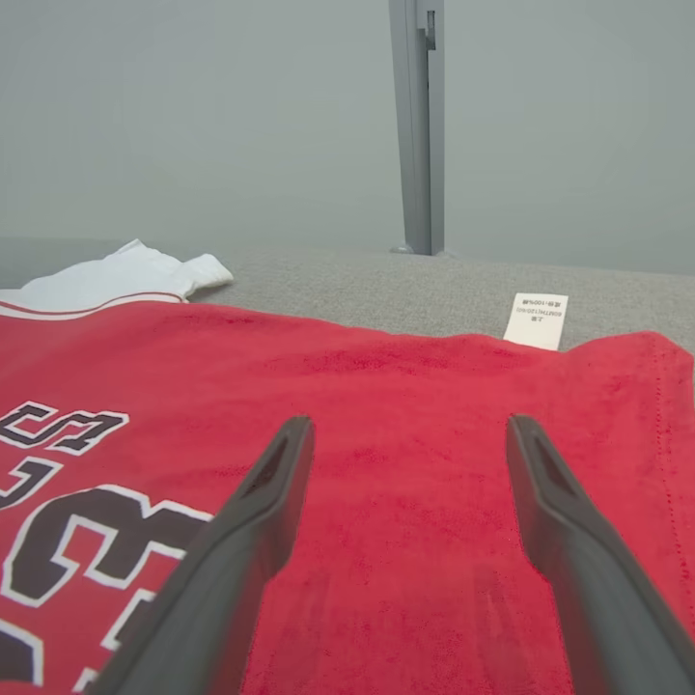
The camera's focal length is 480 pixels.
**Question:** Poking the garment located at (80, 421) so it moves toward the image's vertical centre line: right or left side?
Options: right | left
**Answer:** left

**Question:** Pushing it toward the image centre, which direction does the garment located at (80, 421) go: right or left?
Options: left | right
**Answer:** right

